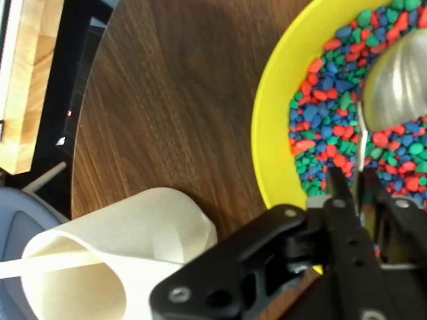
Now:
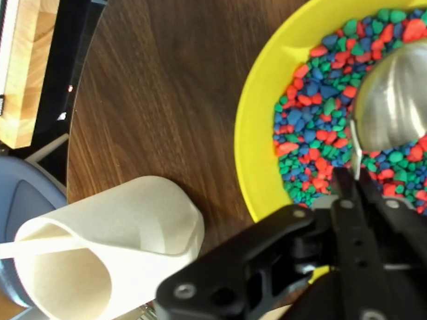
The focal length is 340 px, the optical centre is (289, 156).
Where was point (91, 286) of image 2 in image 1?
[102, 304]
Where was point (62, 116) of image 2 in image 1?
[61, 141]
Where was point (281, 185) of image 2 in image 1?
[299, 185]
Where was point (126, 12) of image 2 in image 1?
[132, 23]
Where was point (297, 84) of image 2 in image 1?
[312, 79]
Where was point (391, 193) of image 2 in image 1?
[414, 186]
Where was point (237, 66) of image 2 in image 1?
[246, 70]
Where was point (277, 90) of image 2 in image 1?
[292, 87]
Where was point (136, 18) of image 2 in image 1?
[141, 29]
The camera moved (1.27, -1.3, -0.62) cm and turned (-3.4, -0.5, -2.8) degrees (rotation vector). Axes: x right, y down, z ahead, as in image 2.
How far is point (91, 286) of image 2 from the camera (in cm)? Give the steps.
Match in image 1: (102, 304)
Lens distortion: small
Without the rotation = (102, 304) rotated by (3.4, 0.5, 2.8) degrees = (104, 271)
Parallax in y = 271 - 286 = -15 px
Pixels from centre = 271 - 156 = 115 px
Depth = (focal length · move down - pixels from centre · move ahead) / parallax = (340 · (-1.3) - 115 · (-0.62)) / (-15) = (-442 - (-71.3)) / (-15) = -370.7 / (-15) = 24.7 cm
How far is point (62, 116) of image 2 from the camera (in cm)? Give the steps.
Match in image 1: (61, 141)
Lens distortion: small
Without the rotation = (61, 141) rotated by (3.4, 0.5, 2.8) degrees = (66, 110)
Parallax in y = 110 - 116 = -6 px, too small to triangulate
Estimated depth ≈ 64.3 cm
